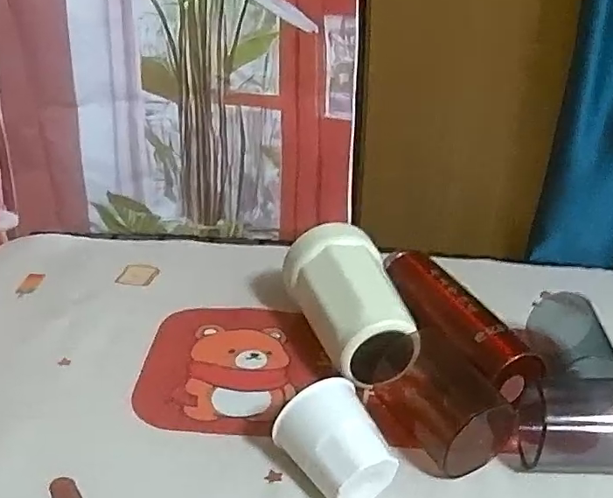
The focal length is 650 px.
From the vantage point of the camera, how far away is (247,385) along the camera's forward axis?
19.90 inches

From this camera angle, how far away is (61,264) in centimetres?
68.4

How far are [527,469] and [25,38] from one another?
76.7 cm

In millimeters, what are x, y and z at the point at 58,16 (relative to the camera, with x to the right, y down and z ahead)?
(-310, -317, 775)

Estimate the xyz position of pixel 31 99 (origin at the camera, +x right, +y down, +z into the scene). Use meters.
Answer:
(-0.365, -0.215, 0.819)

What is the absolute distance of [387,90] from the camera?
33.83 inches

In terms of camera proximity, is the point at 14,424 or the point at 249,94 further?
the point at 249,94

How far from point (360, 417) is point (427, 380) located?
94mm

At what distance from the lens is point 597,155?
0.678 meters

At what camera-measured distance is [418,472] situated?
0.429 metres

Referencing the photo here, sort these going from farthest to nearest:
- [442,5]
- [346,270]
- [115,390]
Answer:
[442,5] → [346,270] → [115,390]

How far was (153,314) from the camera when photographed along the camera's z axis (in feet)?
1.955

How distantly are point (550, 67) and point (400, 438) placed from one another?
47.2cm

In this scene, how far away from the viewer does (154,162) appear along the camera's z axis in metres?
0.887

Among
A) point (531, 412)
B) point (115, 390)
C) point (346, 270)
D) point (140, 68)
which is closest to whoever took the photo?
point (531, 412)

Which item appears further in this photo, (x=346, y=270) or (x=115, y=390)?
(x=346, y=270)

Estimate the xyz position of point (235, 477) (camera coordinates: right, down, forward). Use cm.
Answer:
(-4.6, 15.2, 41.4)

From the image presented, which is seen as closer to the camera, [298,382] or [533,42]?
[298,382]

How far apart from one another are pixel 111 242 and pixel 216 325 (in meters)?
0.226

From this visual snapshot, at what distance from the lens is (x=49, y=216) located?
0.898 meters

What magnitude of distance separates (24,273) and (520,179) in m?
0.587

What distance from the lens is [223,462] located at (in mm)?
425

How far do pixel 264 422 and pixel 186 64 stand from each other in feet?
1.770
